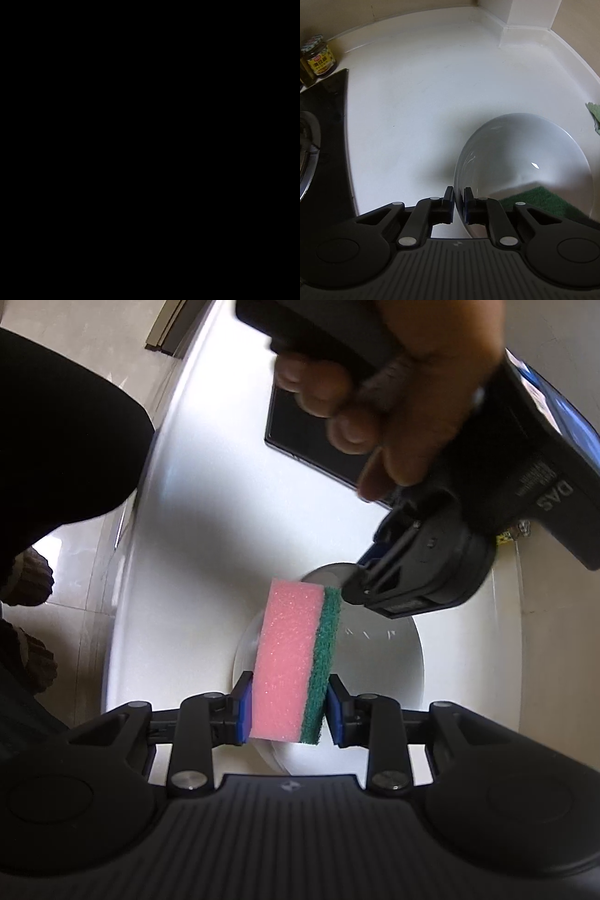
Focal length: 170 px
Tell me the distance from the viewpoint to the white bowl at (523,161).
Approximately 20.6 cm.
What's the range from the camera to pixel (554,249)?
Approximately 4.9 cm.
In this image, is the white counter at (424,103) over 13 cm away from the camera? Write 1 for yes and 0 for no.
1
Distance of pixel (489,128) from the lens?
Approximately 18.5 cm.
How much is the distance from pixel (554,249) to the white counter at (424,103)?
Approximately 26.6 cm.
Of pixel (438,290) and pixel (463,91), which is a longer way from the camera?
Pixel (463,91).
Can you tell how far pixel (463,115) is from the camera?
Approximately 26.8 cm.
